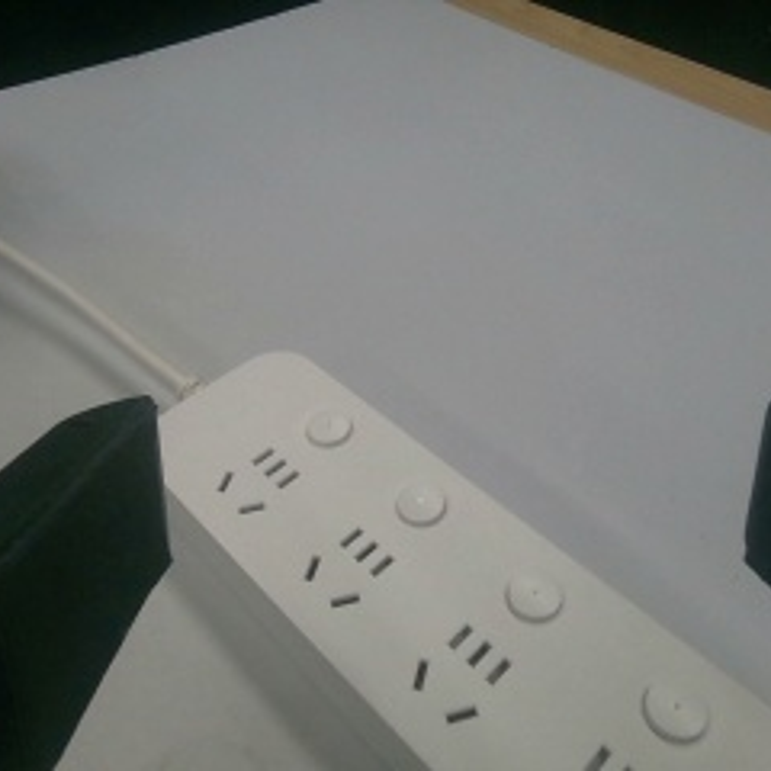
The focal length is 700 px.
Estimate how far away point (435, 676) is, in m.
0.172
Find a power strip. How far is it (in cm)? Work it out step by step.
Position in the image: (454, 592)
Edge pixels: (386, 724), (530, 531)
Apparent span = √((530 − 386)² + (724 − 531)²) = 241 px
Real span ≈ 6.6 cm
Depth = focal length × real span / apparent span = 700 × 6.6 / 241 = 19.2 cm
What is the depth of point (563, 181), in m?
0.383
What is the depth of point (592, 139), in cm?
41.0
